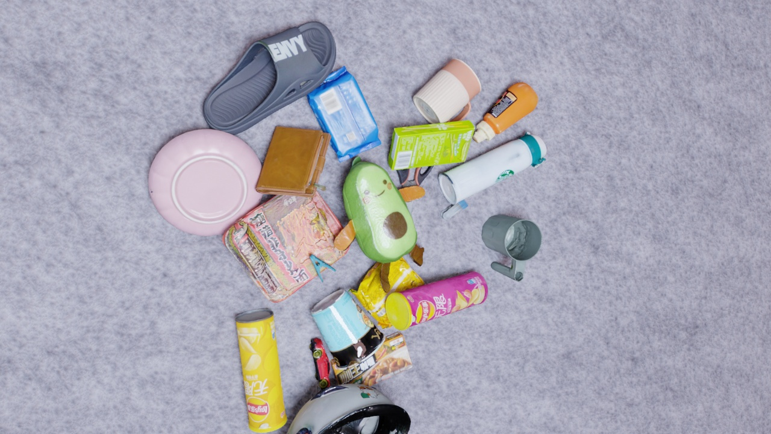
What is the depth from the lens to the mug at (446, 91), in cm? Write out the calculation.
Edges: (424, 118), (473, 71)
Physical span parallel to the image plane ≈ 13.1 cm
Span in the image = √((473 - 424)² + (118 - 71)²) = 68 px
Focal length ≈ 550 px
Distance = focal length × physical span / span in the image = 550 × 13.1 / 68 = 106.0 cm
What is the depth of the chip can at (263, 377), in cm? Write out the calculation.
Edges: (253, 310), (269, 431)
Physical span parallel to the image plane ≈ 22.6 cm
Span in the image = √((269 - 253)² + (431 - 310)²) = 122 px
Distance = focal length × physical span / span in the image = 550 × 22.6 / 122 = 101.9 cm
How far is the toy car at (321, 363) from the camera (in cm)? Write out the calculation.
Edges: (316, 337), (326, 387)
Physical span parallel to the image plane ≈ 9.9 cm
Span in the image = √((326 - 316)² + (387 - 337)²) = 51 px
Distance = focal length × physical span / span in the image = 550 × 9.9 / 51 = 106.8 cm
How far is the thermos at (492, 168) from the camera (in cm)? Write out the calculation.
Edges: (441, 192), (544, 142)
Physical span parallel to the image plane ≈ 22.9 cm
Span in the image = √((544 - 441)² + (192 - 142)²) = 114 px
Distance = focal length × physical span / span in the image = 550 × 22.9 / 114 = 110.5 cm
